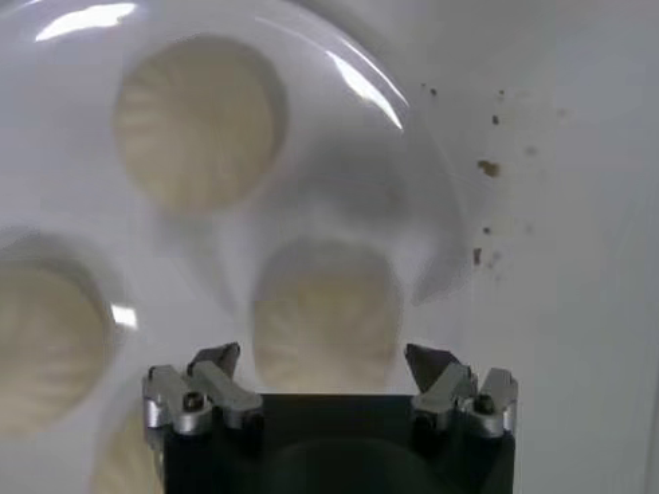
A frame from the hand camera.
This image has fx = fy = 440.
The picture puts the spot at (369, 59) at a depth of 24.0 centimeters.
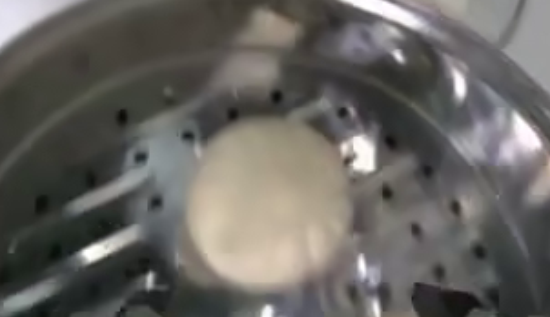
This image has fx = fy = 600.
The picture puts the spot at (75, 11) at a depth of 22.4 centimeters.
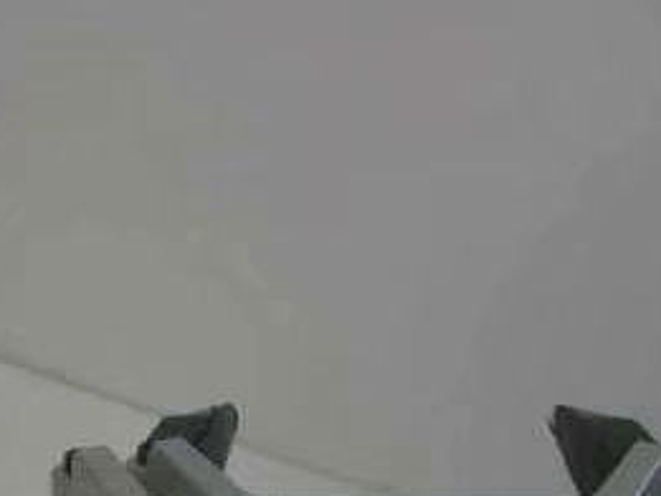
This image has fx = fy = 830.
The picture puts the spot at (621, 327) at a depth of 47.2 centimeters.
